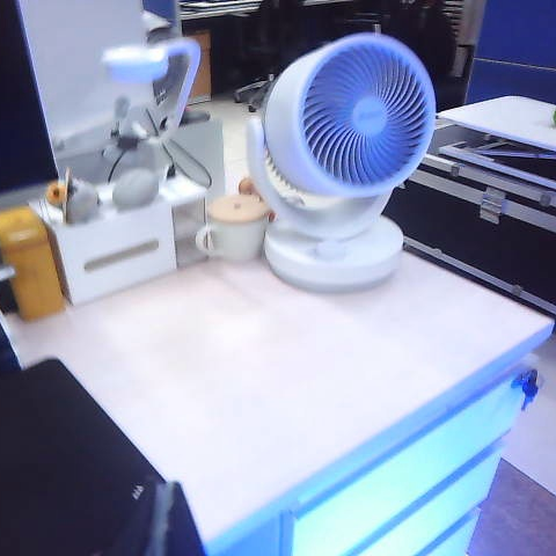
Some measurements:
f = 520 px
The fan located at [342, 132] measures 22.2cm across.
